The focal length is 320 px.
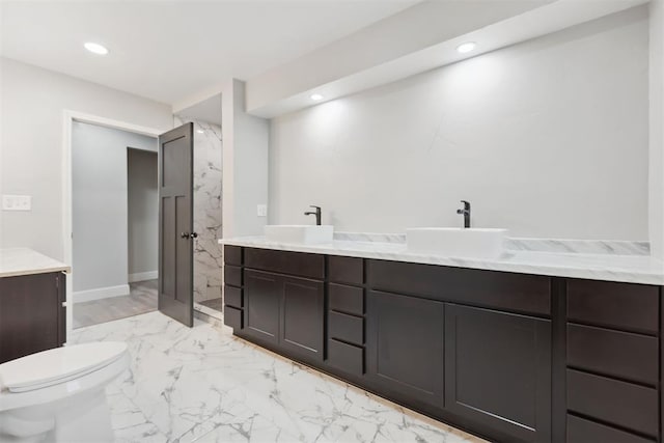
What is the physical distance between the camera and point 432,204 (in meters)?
2.22

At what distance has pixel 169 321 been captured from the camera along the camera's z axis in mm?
3352

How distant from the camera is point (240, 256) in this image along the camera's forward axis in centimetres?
274

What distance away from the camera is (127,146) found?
4402 mm

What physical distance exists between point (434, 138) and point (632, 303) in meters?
1.41

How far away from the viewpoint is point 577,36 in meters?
1.73

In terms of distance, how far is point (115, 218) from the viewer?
14.4ft

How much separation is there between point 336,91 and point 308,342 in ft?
6.45

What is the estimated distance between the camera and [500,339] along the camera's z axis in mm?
1457

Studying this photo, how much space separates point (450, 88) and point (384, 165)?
69cm

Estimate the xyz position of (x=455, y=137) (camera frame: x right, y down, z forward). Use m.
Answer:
(0.83, -0.56, 2.12)

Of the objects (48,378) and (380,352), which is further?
(380,352)

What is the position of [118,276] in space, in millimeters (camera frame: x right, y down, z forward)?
(-2954, 762, 4398)

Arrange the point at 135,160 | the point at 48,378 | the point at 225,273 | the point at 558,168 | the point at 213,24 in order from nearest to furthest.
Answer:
the point at 48,378, the point at 558,168, the point at 213,24, the point at 225,273, the point at 135,160

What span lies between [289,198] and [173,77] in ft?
5.18

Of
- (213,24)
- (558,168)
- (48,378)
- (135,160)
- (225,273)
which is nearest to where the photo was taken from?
(48,378)

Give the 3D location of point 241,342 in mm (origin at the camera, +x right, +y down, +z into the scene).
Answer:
(-804, 1075, 2811)

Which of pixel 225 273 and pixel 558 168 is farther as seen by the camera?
pixel 225 273

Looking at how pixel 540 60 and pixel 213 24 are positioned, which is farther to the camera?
pixel 213 24

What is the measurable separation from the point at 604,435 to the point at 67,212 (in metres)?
4.03

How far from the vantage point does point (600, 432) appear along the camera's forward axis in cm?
124

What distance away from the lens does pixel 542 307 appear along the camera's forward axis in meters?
1.35

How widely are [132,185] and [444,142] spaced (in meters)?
5.06
